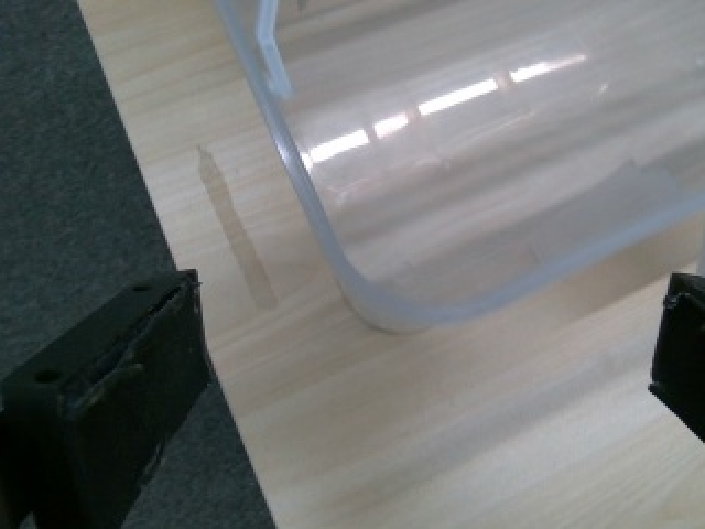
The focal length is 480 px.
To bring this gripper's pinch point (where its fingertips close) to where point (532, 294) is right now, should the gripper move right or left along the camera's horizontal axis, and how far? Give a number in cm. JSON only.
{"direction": "right", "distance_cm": 7.0}

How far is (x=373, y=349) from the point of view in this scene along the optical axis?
0.221m

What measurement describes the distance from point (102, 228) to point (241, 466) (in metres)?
0.485

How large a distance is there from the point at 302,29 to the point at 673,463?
284 mm

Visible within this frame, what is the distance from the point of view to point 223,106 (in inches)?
9.84

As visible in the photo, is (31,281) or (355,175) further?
(31,281)

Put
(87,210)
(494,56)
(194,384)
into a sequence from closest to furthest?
(194,384) < (494,56) < (87,210)

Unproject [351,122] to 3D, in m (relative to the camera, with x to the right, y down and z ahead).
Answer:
(0.000, -0.073, 0.248)

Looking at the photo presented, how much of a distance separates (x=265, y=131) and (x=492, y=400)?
172 mm

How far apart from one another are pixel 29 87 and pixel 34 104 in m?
0.039

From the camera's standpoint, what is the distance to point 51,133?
3.047 feet

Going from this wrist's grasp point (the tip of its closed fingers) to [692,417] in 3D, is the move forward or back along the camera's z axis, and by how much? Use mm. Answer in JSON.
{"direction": "back", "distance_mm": 34}

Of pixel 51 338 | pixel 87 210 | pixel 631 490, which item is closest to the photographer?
pixel 631 490

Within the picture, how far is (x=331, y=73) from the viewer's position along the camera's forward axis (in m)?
0.254

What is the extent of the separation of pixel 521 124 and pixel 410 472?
182mm

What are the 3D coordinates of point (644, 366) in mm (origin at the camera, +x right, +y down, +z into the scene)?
(140, 49, 219)

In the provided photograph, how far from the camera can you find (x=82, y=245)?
0.878 metres

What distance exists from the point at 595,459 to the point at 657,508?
0.034 m

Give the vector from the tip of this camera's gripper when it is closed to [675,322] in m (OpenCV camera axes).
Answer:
(0.040, 0.003, -0.031)

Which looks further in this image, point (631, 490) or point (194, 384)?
point (631, 490)

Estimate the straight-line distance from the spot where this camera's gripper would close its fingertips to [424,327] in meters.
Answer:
0.114

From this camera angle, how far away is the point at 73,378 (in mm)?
63

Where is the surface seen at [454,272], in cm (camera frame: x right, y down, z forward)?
(5.0, 0.4, 22.9)

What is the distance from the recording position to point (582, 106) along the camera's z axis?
0.250m

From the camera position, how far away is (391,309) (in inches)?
8.87

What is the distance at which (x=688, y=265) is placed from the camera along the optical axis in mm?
230

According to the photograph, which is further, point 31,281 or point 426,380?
point 31,281
